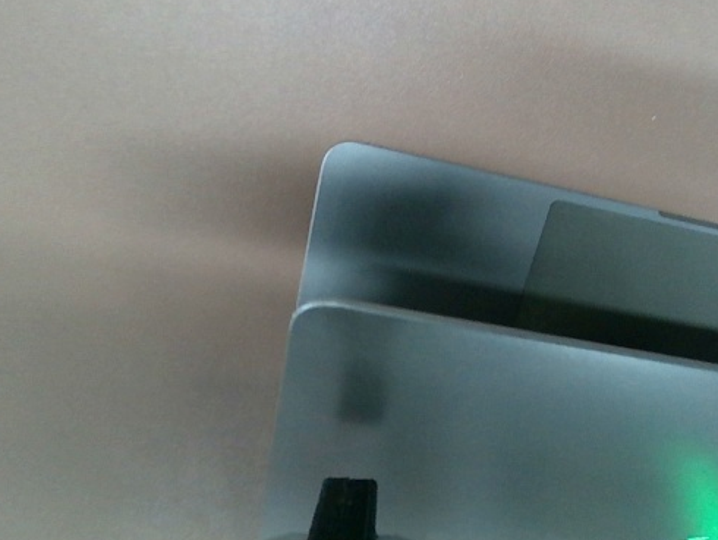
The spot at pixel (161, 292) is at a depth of 220 mm.
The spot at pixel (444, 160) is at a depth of 204 mm.
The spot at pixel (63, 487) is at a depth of 250 mm.
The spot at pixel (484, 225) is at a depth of 208 mm.
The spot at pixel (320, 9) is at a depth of 189 mm.
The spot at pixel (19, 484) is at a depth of 248 mm.
